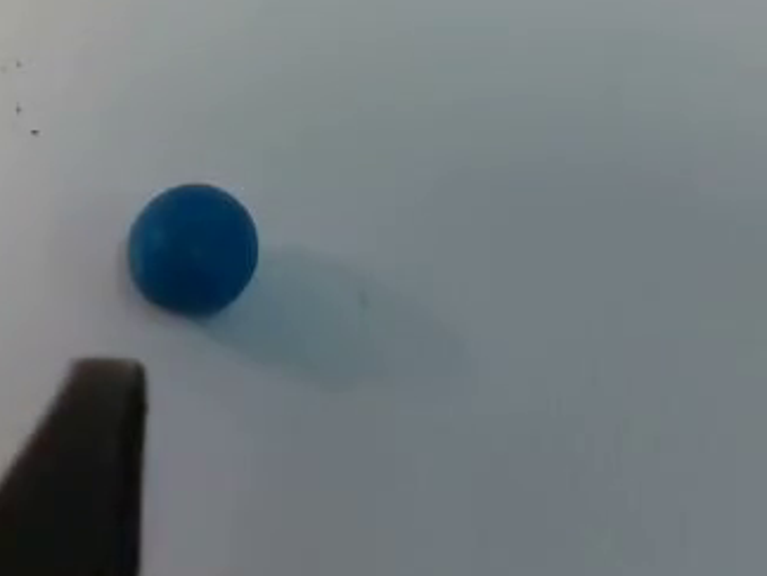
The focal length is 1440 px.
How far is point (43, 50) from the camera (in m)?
0.547
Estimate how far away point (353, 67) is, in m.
0.559
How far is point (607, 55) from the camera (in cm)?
57.7
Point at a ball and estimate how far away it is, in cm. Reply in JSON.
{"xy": [192, 242], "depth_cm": 46.1}
